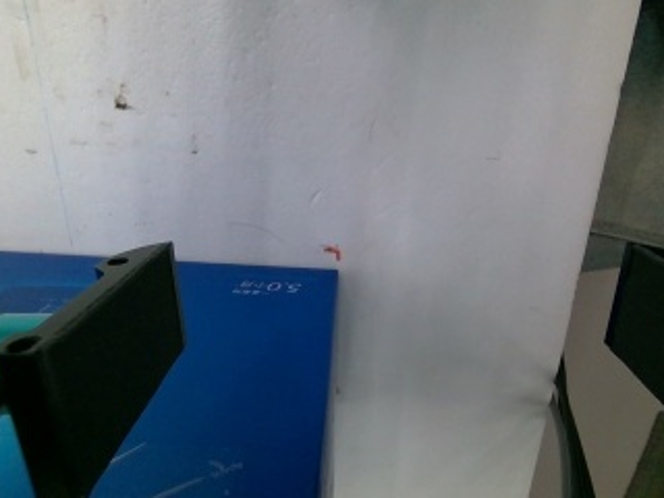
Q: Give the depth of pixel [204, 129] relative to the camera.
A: It's roughly 9.4 in from the lens.
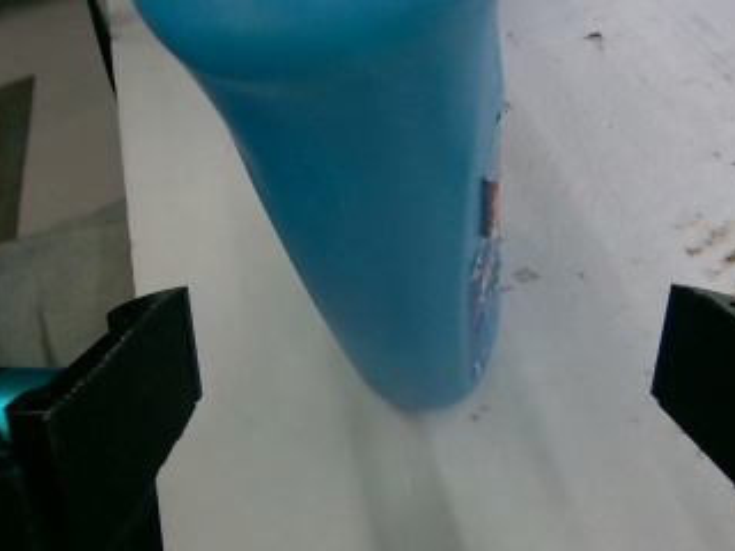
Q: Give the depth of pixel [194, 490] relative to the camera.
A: It's roughly 7.3 in from the lens.
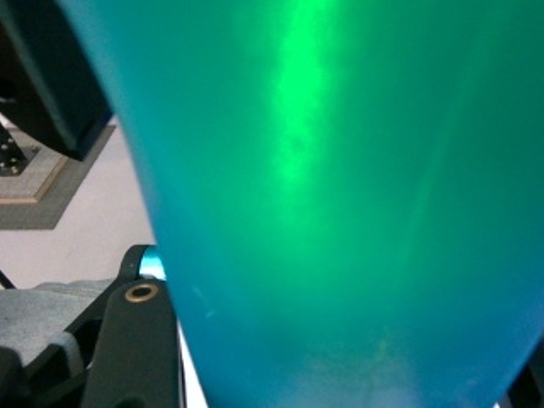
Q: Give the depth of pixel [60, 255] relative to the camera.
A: It's roughly 45.0 in from the lens.
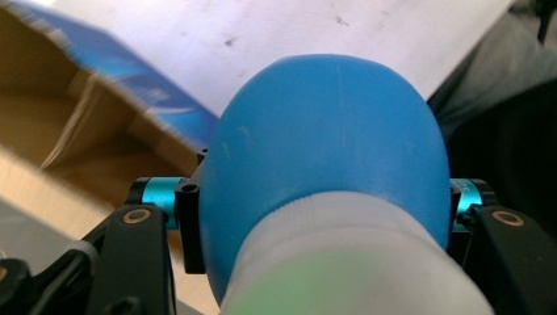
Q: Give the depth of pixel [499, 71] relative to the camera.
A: It's roughly 18.0 in from the lens.
